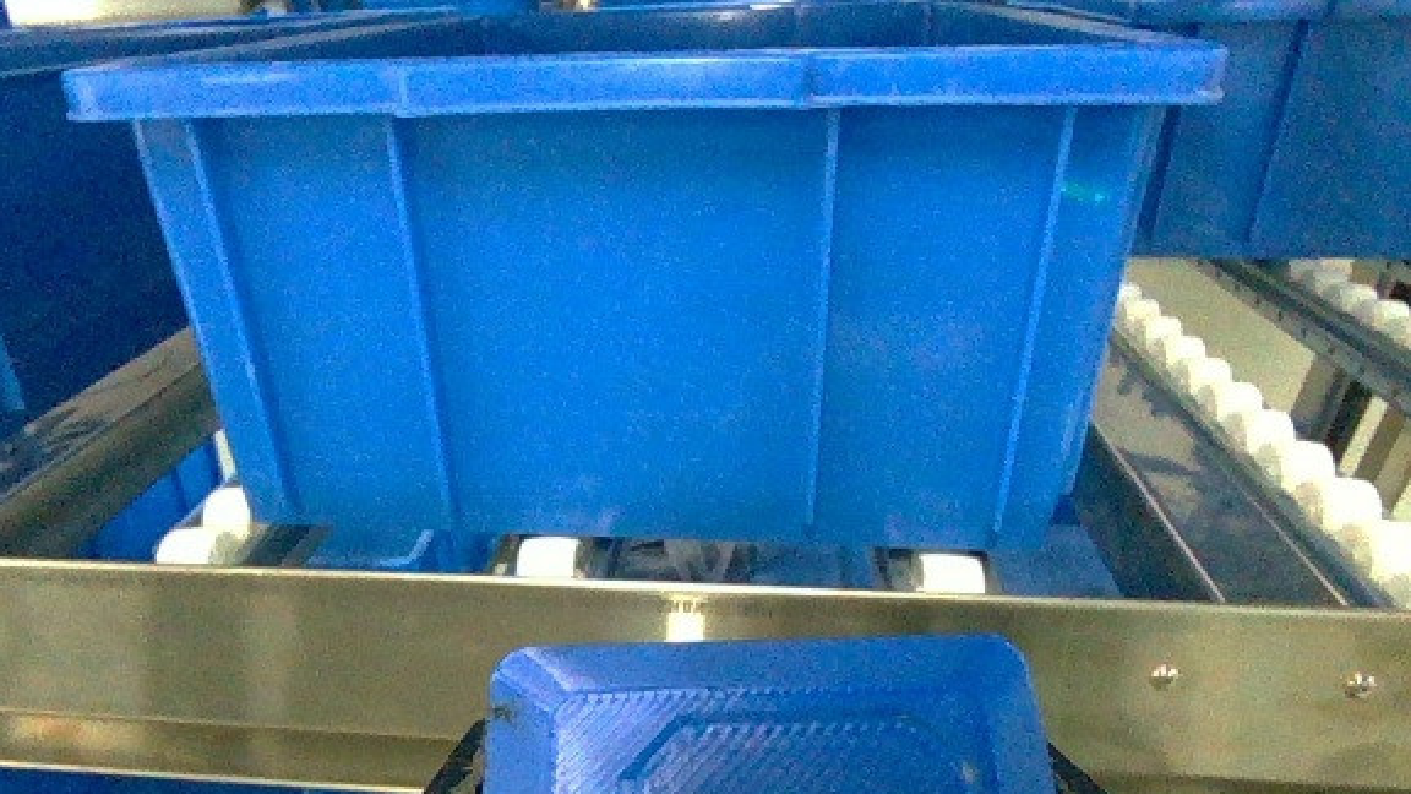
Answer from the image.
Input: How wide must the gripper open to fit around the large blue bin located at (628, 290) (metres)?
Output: 0.164 metres.
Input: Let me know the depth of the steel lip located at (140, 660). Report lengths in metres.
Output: 0.362 metres.
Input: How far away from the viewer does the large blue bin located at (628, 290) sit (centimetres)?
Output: 32.3 centimetres.
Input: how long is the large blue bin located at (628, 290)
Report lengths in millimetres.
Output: 308 millimetres.
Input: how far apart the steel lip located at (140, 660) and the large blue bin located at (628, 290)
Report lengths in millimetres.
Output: 223 millimetres.
